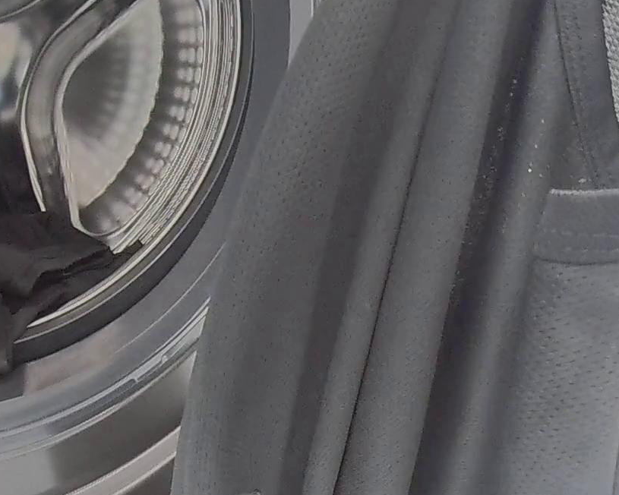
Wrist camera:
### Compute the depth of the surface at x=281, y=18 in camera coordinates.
Roughly 20.7 cm.

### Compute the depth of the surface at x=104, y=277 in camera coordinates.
Roughly 30.1 cm.

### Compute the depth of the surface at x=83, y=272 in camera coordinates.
Roughly 30.5 cm.

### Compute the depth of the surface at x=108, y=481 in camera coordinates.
Roughly 22.3 cm.

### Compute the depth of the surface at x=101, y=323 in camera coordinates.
Roughly 25.2 cm.

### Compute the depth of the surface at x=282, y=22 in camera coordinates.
Roughly 20.8 cm.

